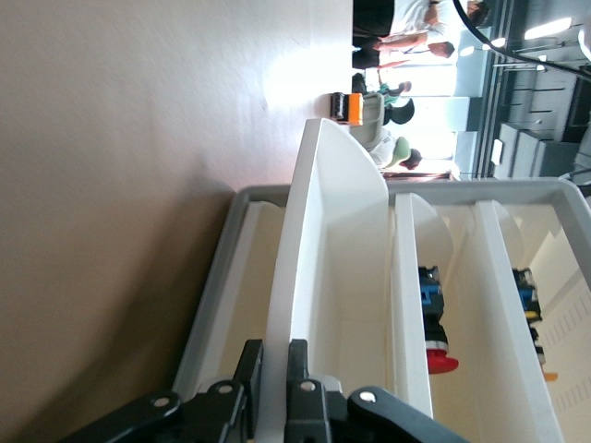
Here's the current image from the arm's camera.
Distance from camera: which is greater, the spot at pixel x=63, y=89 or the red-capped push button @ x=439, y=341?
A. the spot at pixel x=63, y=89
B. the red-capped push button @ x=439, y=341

B.

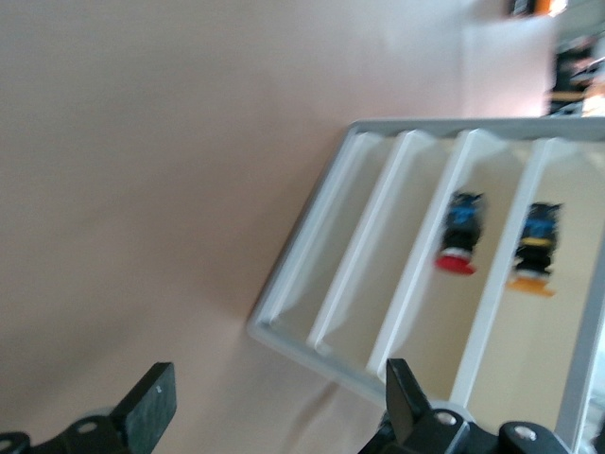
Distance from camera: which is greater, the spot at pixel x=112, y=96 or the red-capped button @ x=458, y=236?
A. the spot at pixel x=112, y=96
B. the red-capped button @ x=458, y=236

B.

